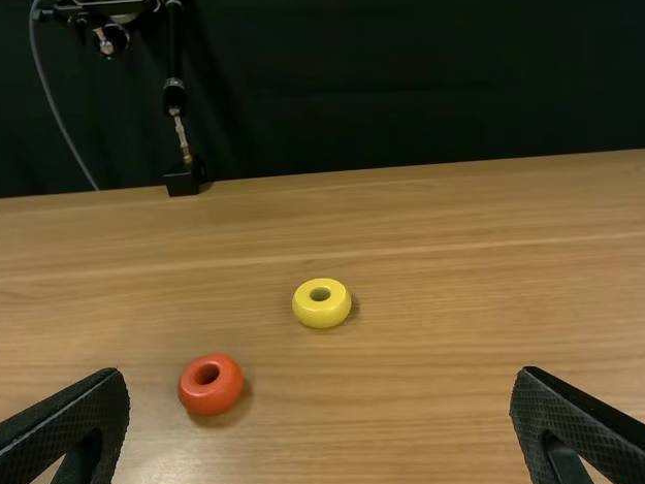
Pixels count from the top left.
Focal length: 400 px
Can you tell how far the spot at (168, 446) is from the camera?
Somewhere near 24.9 centimeters.
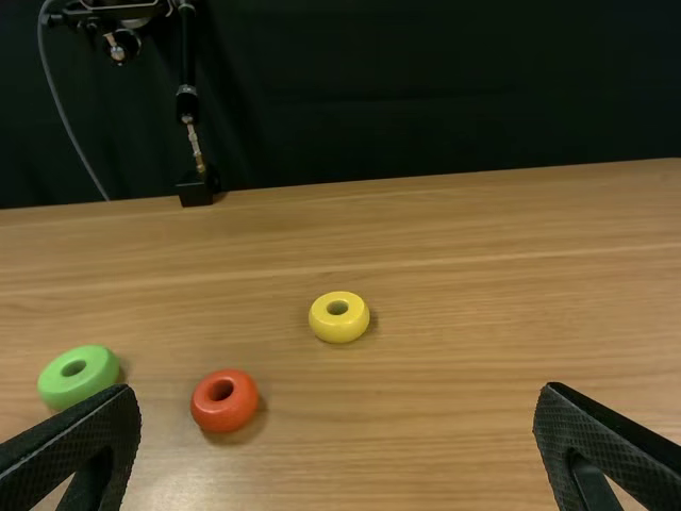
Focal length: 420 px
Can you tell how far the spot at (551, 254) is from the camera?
Somewhere near 40.2 centimeters.
